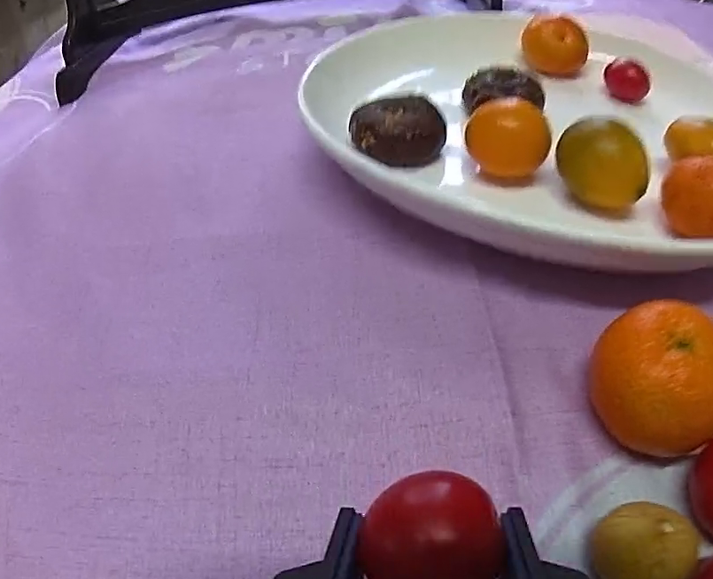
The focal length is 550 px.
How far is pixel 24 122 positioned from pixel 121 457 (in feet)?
1.096

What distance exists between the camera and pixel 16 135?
339mm

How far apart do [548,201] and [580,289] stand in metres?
0.047

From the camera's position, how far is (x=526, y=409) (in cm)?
15.5

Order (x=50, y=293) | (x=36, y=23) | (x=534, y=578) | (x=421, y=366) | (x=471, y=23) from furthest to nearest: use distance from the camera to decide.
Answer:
(x=36, y=23)
(x=471, y=23)
(x=50, y=293)
(x=421, y=366)
(x=534, y=578)

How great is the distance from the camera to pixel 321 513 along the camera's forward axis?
13.9 cm

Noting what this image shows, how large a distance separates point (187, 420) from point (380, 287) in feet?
0.267

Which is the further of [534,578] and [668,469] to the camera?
[668,469]

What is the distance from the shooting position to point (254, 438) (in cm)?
15.7

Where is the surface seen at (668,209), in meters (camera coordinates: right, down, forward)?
(0.121, -0.037, 0.190)

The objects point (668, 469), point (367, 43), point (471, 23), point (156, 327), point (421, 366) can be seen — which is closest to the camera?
point (668, 469)

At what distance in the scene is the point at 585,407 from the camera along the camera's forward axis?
15.3 centimetres

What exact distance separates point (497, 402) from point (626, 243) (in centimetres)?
6.4

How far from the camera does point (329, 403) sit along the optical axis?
0.163m

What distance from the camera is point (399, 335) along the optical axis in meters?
0.179

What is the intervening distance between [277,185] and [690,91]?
0.255 m

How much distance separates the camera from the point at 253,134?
0.283 meters

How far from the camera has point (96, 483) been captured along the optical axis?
0.490 ft

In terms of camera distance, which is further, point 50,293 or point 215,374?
point 50,293

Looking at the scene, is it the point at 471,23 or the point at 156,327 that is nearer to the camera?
the point at 156,327

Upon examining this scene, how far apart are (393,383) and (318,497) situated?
1.69 inches

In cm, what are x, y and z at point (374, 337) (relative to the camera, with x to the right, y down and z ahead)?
(0.6, 1.6, 18.0)

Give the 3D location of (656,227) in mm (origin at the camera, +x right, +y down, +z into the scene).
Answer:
(122, -31, 202)
